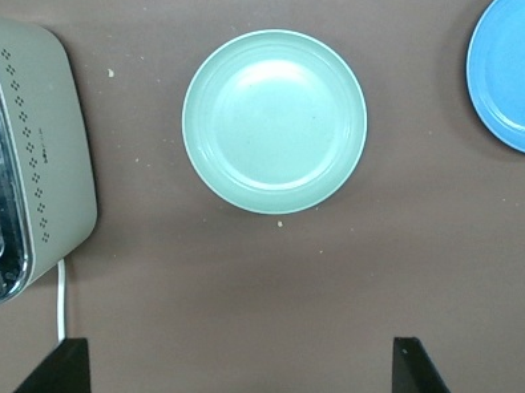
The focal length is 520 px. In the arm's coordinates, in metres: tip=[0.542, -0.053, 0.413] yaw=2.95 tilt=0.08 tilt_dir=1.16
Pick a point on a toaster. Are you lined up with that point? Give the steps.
Toaster: at (3, 68)
Where the gripper would land: (272, 149)
Error right in the picture ≈ -0.212 m
Error up in the picture ≈ 0.093 m
Picture right, in the arm's axes = (cos(yaw), sin(yaw)) = (cos(2.95), sin(2.95)) = (-0.982, 0.190)
Picture up, in the arm's axes = (-sin(yaw), cos(yaw)) = (-0.190, -0.982)
Move = error right × picture right + error up × picture up = -0.212 × (-0.982, 0.190) + 0.093 × (-0.190, -0.982) = (0.191, -0.132) m
Goal = tip + move = (0.542, -0.053) + (0.191, -0.132) = (0.733, -0.185) m
Length of the move = √(0.191² + (-0.132)²) = 0.232 m
Lined up (within 0.02 m)? 0.232 ≥ 0.02, so no
